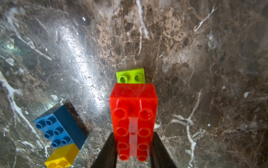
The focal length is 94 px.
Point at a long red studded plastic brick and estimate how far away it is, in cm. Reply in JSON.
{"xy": [133, 100], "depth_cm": 6.2}
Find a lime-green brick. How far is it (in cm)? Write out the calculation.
Pixel: (131, 76)
Edge pixels: (116, 77), (144, 75)
Apparent span = √((144 − 116)² + (77 − 75)²) = 28 px
Real span ≈ 3.2 cm
Depth = focal length × real span ÷ apparent span = 94 × 3.2 ÷ 28 = 10.7 cm
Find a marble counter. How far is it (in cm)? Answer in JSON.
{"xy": [203, 58], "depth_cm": 10.7}
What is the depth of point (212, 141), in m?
0.146
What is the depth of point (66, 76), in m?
0.121
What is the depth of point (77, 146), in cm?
13.6
